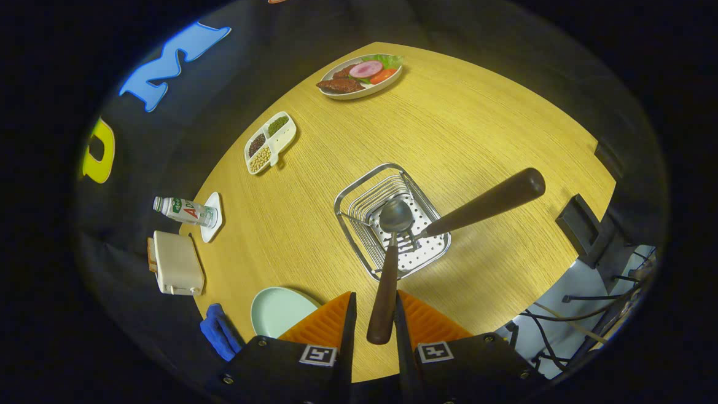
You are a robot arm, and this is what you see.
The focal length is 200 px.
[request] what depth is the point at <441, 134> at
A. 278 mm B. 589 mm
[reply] A.
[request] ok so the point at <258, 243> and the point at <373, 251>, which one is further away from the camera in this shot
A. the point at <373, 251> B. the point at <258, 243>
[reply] B.
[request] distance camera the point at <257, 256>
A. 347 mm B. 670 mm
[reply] A.
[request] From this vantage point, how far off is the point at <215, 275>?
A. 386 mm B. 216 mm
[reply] A.
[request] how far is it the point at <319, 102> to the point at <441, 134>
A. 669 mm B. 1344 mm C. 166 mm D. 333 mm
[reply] D.
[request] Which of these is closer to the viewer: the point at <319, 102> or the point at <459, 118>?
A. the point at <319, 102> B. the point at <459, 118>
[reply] B.
